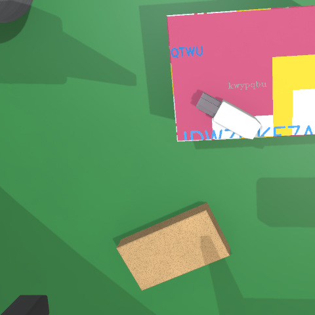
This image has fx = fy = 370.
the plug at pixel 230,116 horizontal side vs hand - right
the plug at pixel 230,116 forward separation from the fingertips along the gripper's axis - 178 mm
